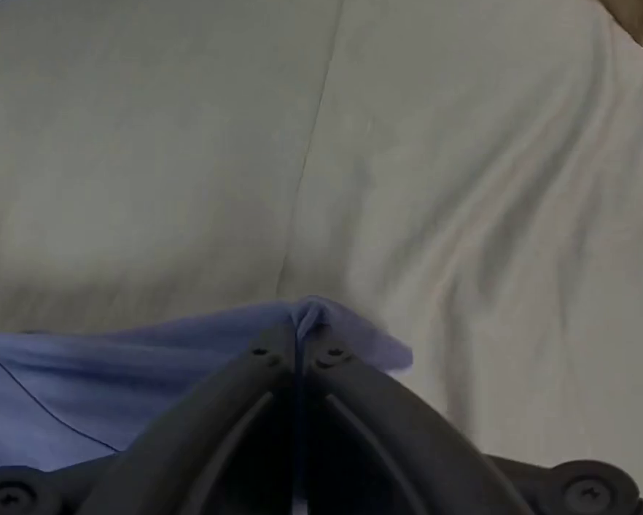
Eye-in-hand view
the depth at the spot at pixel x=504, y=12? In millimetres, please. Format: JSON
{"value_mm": 401}
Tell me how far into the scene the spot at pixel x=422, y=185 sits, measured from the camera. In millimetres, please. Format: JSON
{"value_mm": 326}
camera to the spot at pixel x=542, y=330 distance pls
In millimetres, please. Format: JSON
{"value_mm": 269}
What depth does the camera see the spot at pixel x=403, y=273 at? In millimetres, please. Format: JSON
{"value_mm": 300}
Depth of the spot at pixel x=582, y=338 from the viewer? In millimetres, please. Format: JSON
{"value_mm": 262}
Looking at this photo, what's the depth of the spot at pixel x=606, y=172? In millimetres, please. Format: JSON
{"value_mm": 305}
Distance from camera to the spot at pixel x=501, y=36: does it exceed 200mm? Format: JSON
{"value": true}
